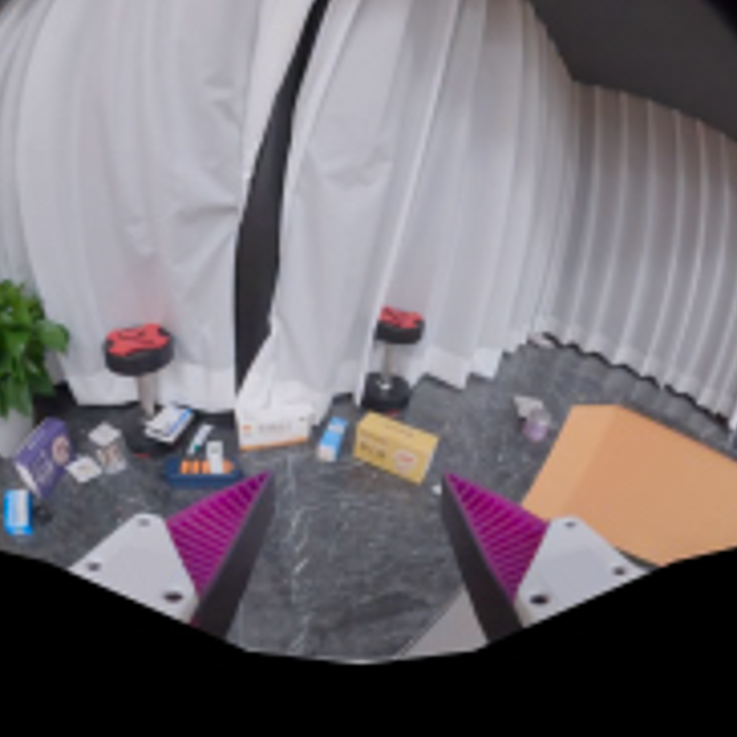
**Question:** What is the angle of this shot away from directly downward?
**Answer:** 63 deg

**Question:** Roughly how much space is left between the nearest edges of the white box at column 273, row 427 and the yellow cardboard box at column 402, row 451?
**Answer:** 11.0 centimetres

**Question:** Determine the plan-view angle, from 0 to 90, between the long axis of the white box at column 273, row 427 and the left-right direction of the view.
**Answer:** 28 deg

